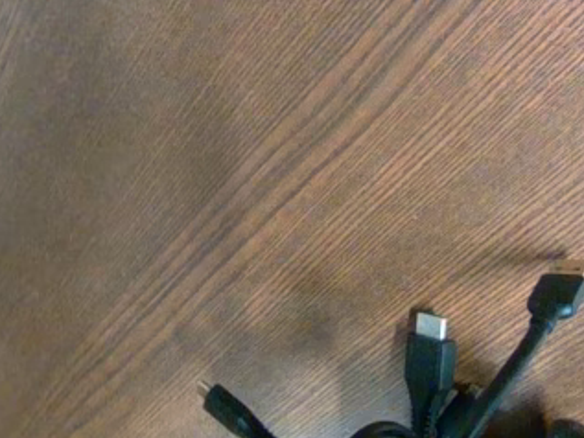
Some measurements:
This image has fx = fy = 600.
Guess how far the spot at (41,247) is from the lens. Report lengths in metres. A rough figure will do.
0.35 metres.
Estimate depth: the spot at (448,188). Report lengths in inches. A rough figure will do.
10 inches.
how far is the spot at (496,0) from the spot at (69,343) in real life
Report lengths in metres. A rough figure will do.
0.30 metres.
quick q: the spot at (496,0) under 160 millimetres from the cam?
No.
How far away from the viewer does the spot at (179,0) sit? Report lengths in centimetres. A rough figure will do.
28 centimetres.
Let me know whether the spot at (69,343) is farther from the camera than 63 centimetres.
No.
